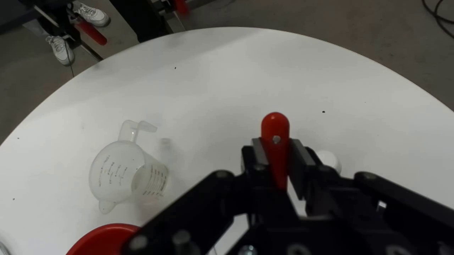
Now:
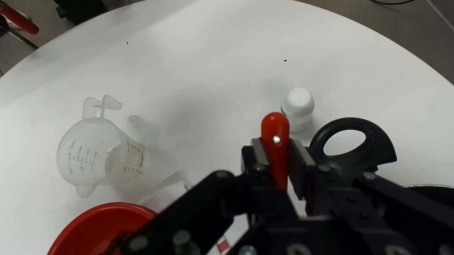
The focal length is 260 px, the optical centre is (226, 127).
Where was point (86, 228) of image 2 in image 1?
[100, 241]
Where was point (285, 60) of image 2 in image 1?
[323, 111]
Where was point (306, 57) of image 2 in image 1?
[346, 112]
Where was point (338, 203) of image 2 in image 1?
on the gripper
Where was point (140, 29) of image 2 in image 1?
[189, 57]
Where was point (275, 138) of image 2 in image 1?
moved
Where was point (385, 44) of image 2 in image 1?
[440, 114]
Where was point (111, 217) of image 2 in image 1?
[123, 235]
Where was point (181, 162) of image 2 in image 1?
hidden
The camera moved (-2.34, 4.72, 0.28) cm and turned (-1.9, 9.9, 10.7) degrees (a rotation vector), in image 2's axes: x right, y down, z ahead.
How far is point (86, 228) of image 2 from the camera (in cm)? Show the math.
Same point in image 1: (100, 241)
Lens distortion: small
With the camera's turn undone = (100, 241) rotated by (1.9, -9.9, -10.7) degrees = (68, 269)
Parallax in y = 269 - 228 = 41 px
Pixels from centre = 269 - 127 = 142 px
Depth = (focal length · move down - pixels from centre · move ahead) / parallax = (260 · 4.72 - 142 · 0.28) / 41 = (1227.2 - 39.76) / 41 = 1187.44 / 41 = 29.0 cm
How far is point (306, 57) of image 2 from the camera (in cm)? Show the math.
Same point in image 1: (346, 112)
Lens distortion: small
With the camera's turn undone = (346, 112) rotated by (1.9, -9.9, -10.7) degrees = (290, 88)
Parallax in y = 88 - 57 = 31 px
Pixels from centre = 88 - 127 = -39 px
Depth = (focal length · move down - pixels from centre · move ahead) / parallax = (260 · 4.72 - (-39) · 0.28) / 31 = (1227.2 - (-10.92)) / 31 = 1238.12 / 31 = 39.9 cm
